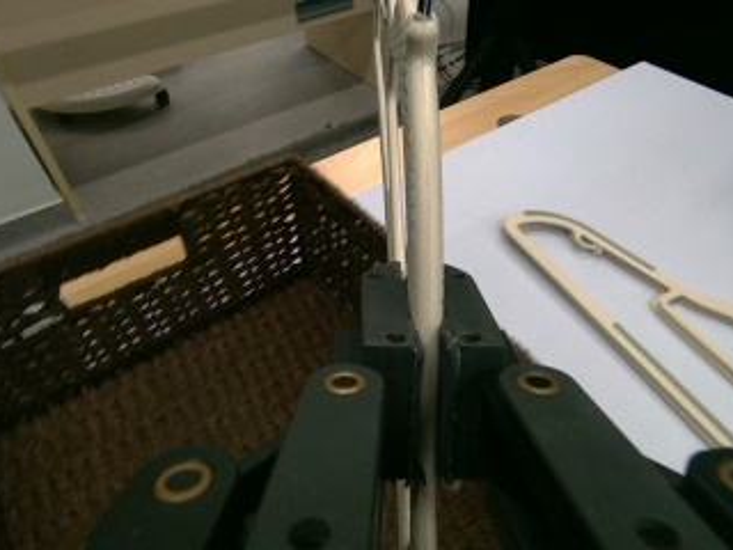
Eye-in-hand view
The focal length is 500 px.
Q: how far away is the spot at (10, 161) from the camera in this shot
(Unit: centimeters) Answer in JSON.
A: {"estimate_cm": 118.7}
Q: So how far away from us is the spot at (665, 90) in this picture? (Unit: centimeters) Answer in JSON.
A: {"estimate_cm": 65.6}
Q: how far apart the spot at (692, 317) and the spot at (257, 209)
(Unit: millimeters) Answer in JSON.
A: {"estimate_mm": 355}
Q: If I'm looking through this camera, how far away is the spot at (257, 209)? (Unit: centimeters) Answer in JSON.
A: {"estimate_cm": 35.5}
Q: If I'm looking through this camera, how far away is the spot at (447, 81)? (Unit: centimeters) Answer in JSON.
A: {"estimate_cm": 187.2}
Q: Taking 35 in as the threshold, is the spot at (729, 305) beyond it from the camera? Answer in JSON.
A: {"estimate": false}
